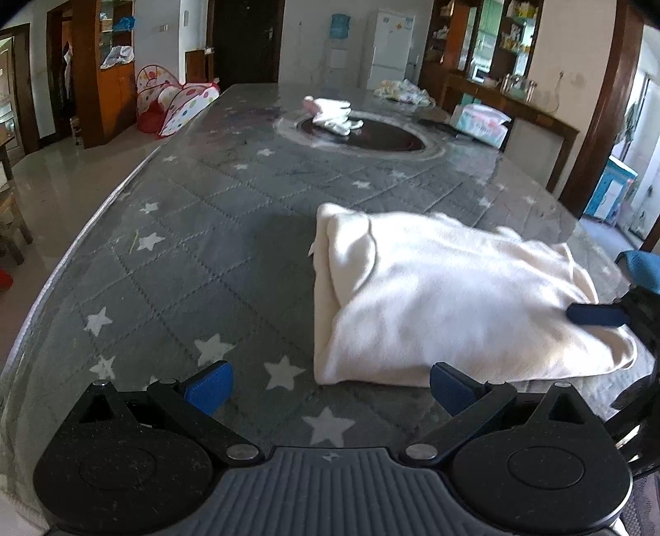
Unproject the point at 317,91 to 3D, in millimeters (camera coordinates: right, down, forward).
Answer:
(-46, -598, 786)

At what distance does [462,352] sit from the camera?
0.155m

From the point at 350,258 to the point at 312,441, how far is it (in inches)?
4.62

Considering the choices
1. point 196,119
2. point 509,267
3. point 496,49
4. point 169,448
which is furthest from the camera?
point 496,49

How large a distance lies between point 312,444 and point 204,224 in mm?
207

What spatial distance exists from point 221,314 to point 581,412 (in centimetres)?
19.5

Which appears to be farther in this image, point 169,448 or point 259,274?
point 259,274

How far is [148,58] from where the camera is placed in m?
2.236

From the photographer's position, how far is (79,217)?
1374mm

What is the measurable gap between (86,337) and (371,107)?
0.775 metres

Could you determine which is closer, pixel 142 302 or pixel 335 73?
pixel 142 302

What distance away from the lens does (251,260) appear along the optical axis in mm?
229

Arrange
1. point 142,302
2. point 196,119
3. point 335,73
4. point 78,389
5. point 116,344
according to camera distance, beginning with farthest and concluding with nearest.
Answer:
1. point 335,73
2. point 196,119
3. point 142,302
4. point 116,344
5. point 78,389

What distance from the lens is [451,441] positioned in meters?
0.061

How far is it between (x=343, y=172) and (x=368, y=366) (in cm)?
28.0

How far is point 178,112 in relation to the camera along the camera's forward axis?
7.115ft

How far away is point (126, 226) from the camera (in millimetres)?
247

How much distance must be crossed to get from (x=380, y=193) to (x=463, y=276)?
0.161m

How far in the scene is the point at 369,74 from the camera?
3218 millimetres

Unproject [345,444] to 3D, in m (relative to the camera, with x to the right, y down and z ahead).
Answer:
(0.007, 0.079, 0.142)

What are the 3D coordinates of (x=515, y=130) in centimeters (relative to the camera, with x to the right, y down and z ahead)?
(160.0, -139.8, 207.3)

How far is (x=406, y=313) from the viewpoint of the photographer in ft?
0.550

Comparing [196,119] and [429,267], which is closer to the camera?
[429,267]
